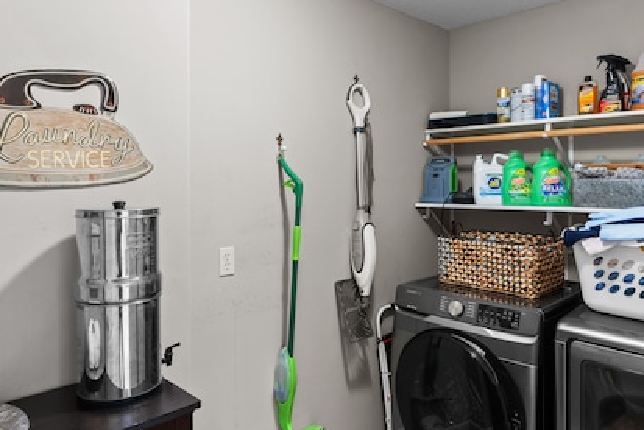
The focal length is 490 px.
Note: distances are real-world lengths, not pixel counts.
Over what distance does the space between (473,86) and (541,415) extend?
1.87 metres

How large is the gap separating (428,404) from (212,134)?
5.07ft

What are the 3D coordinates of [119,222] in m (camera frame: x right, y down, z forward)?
(-0.50, 0.01, 1.21)

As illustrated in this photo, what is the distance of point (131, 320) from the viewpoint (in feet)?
4.13

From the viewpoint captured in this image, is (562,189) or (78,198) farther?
(562,189)

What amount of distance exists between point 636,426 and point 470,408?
0.60 meters

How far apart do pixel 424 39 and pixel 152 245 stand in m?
2.26

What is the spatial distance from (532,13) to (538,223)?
1187mm

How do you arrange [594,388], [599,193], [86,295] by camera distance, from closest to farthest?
[86,295] < [594,388] < [599,193]

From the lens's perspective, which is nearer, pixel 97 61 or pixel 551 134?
pixel 97 61

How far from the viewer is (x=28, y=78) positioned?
130 centimetres

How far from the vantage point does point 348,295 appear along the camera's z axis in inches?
100

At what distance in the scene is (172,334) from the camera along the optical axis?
1.65 m

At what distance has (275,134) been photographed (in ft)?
7.19

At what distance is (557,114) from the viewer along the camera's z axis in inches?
101

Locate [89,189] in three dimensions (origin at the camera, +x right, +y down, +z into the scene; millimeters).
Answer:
(-671, -77, 1420)

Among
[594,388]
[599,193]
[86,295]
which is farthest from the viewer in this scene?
[599,193]

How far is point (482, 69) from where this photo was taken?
2.95 meters

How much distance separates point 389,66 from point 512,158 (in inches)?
32.5

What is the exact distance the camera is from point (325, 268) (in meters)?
2.46

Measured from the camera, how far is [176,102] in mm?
1605

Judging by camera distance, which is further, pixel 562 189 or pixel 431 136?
pixel 431 136

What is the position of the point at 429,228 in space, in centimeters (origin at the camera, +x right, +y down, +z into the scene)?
(66, 7, 304)
